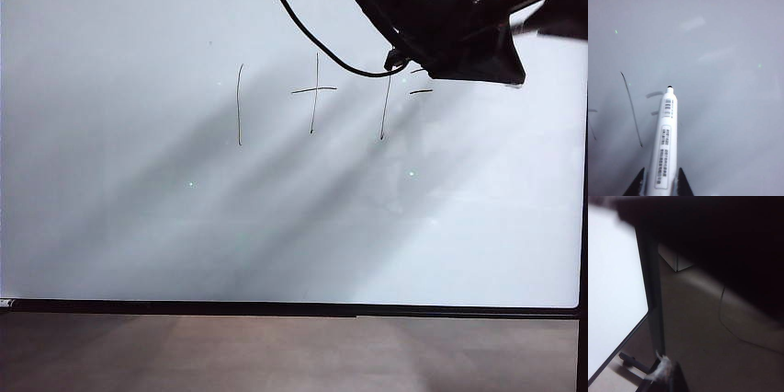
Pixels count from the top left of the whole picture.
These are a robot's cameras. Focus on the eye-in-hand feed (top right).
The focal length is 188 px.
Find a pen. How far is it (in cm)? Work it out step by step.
Position in the image: (664, 144)
Edges: (654, 141), (676, 145)
Size in the image = √((676 − 654)² + (145 − 141)²) = 22 px
Actual size ≈ 1.3 cm
Distance from the camera = focal length × actual size / size in the image = 188 × 1.3 / 22 = 11.1 cm
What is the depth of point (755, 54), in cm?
18.0
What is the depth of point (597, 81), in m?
0.274
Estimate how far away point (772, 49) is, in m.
0.173
